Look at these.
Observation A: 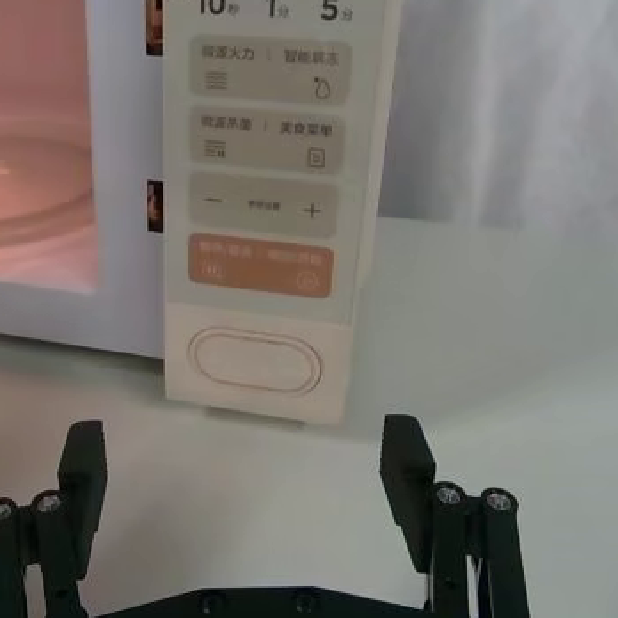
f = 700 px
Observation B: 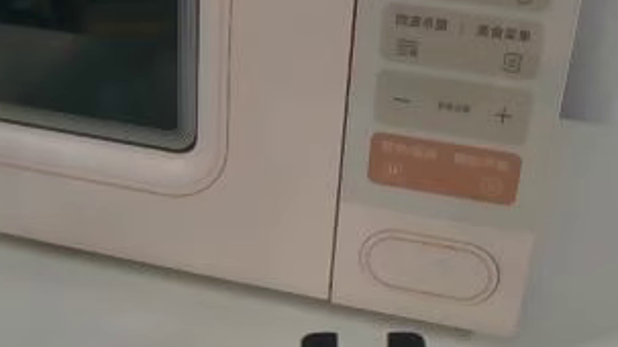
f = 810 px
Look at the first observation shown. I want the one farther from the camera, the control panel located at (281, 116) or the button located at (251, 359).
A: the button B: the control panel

A

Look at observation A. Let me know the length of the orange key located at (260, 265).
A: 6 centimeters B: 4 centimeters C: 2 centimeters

A

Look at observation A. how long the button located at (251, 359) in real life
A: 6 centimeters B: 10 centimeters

A

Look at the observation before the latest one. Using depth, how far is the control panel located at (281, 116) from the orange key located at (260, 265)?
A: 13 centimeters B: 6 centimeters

B

